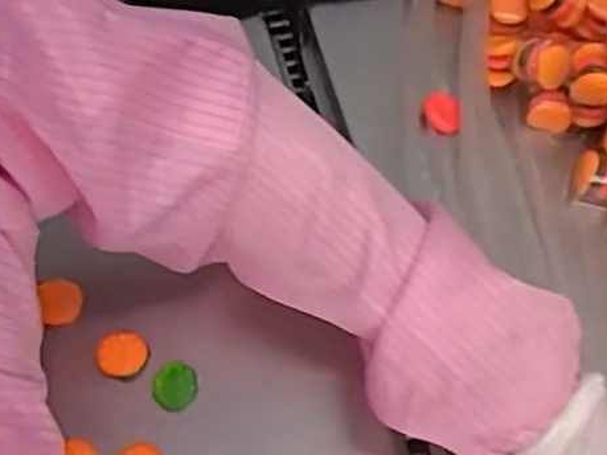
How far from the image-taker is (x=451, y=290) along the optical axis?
39.8cm

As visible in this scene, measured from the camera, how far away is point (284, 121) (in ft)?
1.312

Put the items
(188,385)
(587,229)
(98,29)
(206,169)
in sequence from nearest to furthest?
(98,29) < (206,169) < (188,385) < (587,229)

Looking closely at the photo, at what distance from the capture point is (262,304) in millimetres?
523

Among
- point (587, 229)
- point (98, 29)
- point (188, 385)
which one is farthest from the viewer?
point (587, 229)

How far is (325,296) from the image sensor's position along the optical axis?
0.410m

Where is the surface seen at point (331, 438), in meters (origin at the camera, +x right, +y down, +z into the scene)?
(0.016, 0.123, 0.495)

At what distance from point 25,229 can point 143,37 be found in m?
0.092

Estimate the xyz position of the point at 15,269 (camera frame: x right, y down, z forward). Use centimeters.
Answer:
(-11.7, 1.7, 34.8)

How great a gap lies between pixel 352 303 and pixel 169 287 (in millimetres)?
164

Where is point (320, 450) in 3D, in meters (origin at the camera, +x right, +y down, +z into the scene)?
(0.010, 0.129, 0.492)

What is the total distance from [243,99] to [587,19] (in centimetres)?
29.0

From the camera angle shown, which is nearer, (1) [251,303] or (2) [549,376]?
(2) [549,376]

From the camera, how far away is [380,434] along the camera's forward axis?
1.624ft

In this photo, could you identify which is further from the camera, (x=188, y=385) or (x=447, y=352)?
(x=188, y=385)

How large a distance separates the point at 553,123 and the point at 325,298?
25.1 cm

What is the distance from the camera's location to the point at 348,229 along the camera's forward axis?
0.395 metres

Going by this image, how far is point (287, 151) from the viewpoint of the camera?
1.278 ft

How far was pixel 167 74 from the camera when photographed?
357 mm

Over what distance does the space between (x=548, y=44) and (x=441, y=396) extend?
0.275m

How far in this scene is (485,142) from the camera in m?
0.579

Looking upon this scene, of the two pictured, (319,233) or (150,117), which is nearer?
(150,117)

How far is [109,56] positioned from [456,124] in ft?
0.986
